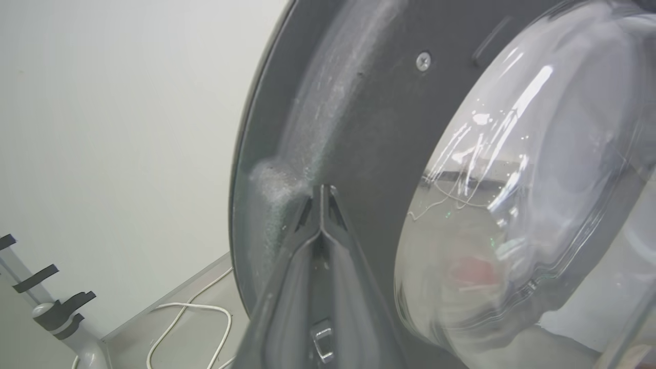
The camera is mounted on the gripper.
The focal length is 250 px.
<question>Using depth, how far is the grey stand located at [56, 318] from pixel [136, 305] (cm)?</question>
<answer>around 18.1 cm</answer>
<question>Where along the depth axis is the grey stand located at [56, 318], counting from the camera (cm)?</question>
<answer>around 48.5 cm</answer>
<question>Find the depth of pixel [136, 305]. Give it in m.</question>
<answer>around 0.650 m</answer>
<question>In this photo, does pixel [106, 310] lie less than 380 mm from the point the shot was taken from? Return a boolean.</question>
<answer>false</answer>
